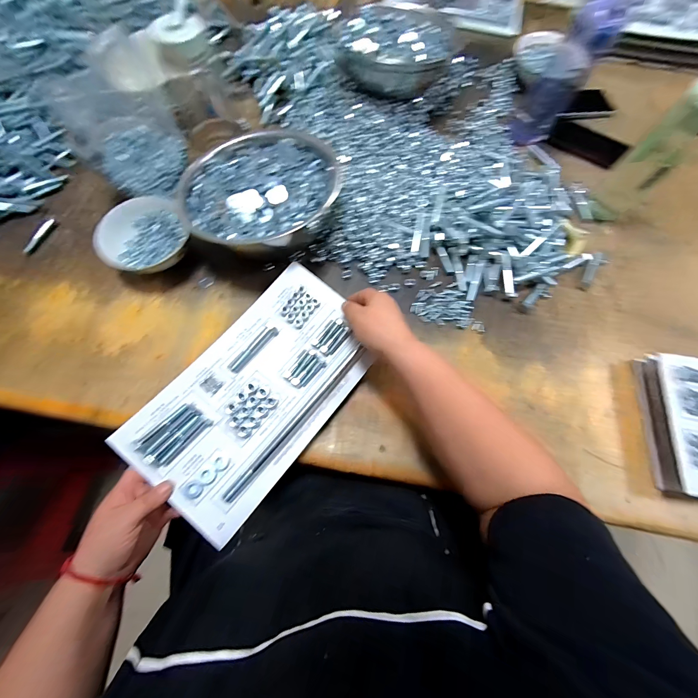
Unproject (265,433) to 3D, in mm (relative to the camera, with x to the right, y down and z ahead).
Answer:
(-109, 111, 395)

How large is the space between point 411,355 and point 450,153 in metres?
0.469

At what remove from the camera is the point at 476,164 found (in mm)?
567

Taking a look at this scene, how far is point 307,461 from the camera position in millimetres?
410

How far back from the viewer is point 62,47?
62.9 centimetres

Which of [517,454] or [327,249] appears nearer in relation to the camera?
[517,454]

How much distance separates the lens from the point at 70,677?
28.2cm

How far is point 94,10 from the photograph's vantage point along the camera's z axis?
2.075ft

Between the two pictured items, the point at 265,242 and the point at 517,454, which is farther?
the point at 265,242

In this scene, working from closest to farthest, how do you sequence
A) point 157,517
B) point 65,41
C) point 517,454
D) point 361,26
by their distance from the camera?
point 517,454 → point 157,517 → point 361,26 → point 65,41

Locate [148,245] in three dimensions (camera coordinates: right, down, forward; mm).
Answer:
(-329, -170, 495)

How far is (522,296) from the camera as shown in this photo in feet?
1.642

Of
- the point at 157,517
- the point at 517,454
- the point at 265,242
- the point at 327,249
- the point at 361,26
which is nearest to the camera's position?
the point at 517,454

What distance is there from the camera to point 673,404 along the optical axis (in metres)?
0.415

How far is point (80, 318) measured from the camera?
0.474 meters

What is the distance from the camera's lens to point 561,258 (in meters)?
0.490

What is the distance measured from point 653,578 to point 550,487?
1.274 m

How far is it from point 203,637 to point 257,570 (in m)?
0.058

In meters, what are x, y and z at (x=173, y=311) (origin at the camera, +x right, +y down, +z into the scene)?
(-0.278, -0.058, 0.478)

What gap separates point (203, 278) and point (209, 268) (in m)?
0.020

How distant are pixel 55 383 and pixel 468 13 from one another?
124.2 cm

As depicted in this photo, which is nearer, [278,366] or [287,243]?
[278,366]

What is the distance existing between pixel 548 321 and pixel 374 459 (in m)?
0.363
